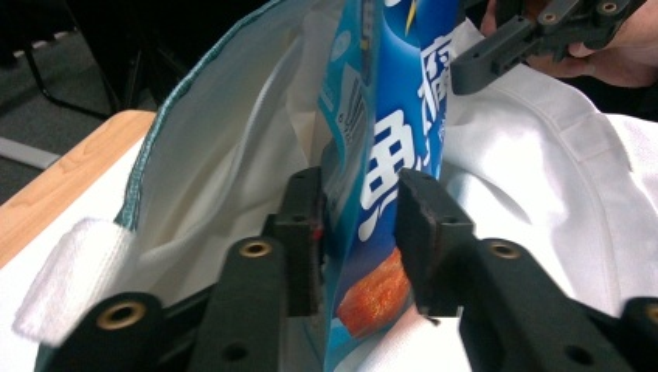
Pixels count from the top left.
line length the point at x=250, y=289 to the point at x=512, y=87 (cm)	24.5
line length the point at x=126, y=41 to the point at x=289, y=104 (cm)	119.8
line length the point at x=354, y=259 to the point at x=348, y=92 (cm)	5.1
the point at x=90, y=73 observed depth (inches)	63.5
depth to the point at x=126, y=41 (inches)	44.3
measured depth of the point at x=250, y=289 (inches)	2.4
